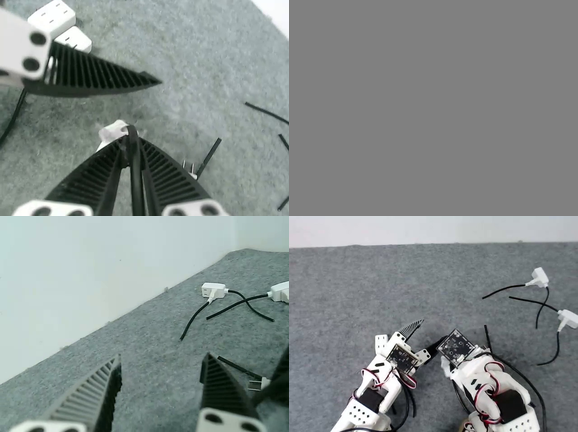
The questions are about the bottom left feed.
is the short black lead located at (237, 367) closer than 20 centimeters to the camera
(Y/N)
N.
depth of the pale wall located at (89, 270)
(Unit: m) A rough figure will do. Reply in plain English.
In this image, the depth of the pale wall located at (89, 270) is roughly 0.43 meters.
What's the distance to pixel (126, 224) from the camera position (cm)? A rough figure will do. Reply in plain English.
From the viewpoint of this photo, pixel (126, 224) is 45 centimeters away.
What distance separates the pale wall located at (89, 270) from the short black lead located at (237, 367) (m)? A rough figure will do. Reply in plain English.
The pale wall located at (89, 270) and the short black lead located at (237, 367) sit about 0.34 meters from each other.
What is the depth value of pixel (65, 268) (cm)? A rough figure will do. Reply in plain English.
From the viewpoint of this photo, pixel (65, 268) is 40 centimeters away.
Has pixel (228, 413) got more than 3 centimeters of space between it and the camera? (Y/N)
Y.
